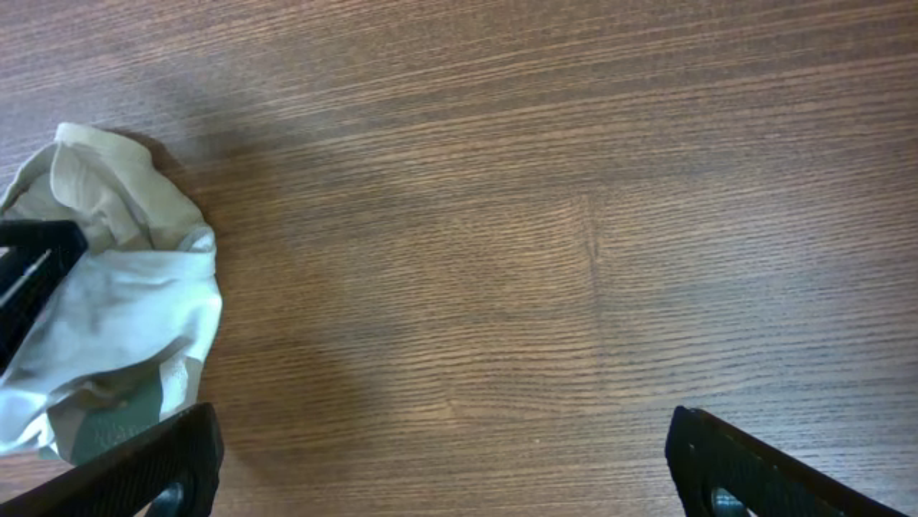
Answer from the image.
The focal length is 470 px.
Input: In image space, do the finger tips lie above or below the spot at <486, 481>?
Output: above
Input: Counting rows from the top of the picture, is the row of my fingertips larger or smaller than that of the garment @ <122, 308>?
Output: larger
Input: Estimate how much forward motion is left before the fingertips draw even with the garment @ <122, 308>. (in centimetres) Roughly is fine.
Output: 11
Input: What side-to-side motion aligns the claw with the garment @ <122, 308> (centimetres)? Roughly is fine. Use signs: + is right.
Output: -15
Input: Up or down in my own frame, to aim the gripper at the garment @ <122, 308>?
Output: down
